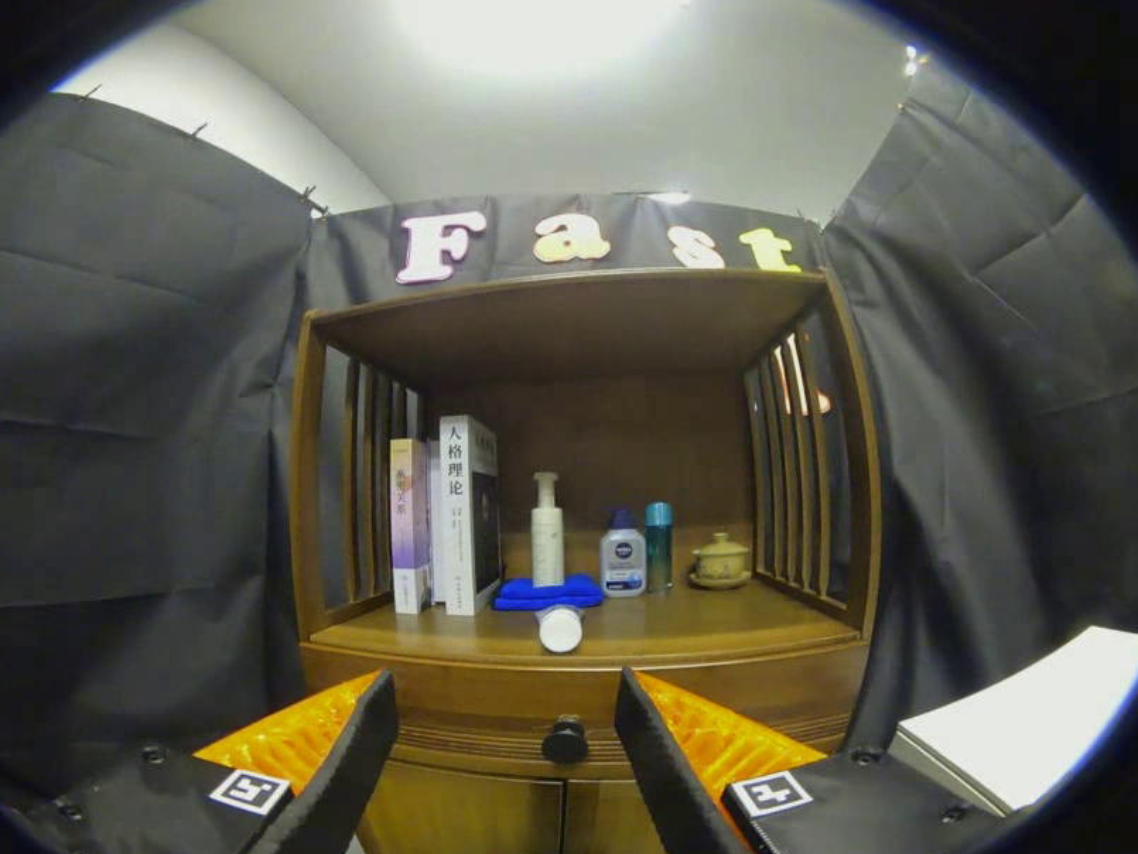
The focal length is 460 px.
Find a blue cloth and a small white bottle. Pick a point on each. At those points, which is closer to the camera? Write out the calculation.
Blue cloth: pixel (518, 598), depth ≈ 59.0 cm
Small white bottle: pixel (549, 521), depth ≈ 65.6 cm
Depths: 59.0 < 65.6
Closer to the camera: blue cloth
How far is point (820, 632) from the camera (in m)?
0.367
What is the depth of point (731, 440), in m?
0.716
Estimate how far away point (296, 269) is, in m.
1.127
